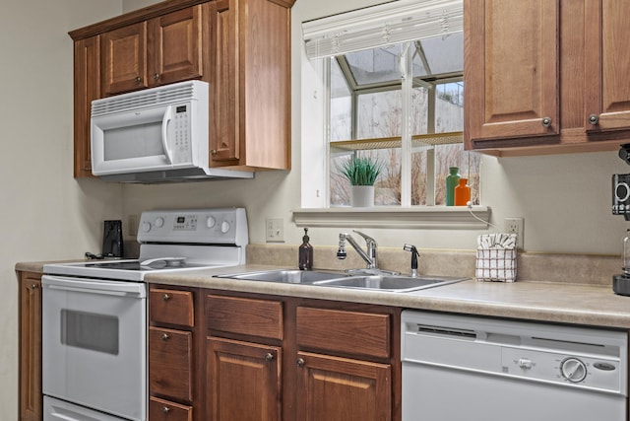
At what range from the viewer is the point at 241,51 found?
2.82 m

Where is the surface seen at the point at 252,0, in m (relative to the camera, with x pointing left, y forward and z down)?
(0.28, 2.85, -0.94)

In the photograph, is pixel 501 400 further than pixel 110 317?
No

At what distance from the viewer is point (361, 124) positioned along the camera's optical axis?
10.1ft

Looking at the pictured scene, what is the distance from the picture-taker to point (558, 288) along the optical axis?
83.3 inches

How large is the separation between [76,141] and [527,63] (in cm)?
247

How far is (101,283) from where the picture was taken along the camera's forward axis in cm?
276

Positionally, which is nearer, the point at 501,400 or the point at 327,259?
the point at 501,400

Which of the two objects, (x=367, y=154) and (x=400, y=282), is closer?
(x=400, y=282)

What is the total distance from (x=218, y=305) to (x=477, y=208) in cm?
106

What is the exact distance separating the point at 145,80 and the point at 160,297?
115 cm

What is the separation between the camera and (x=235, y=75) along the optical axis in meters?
2.81

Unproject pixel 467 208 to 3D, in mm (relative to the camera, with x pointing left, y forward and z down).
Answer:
(-595, 2498, -8)

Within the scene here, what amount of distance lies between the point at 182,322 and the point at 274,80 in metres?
1.19

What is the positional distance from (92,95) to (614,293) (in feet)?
8.90

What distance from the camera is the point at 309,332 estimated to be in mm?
2145

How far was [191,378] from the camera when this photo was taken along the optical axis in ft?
8.21

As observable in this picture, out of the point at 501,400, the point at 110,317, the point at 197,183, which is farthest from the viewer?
the point at 197,183

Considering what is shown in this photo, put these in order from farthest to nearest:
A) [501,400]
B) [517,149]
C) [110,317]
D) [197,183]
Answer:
[197,183] > [110,317] > [517,149] > [501,400]

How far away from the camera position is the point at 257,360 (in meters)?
2.29

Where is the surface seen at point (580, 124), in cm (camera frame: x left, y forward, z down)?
(-80, 193, -26)

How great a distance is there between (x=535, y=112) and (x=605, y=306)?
2.10 feet

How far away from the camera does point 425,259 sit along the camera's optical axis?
2.58 meters
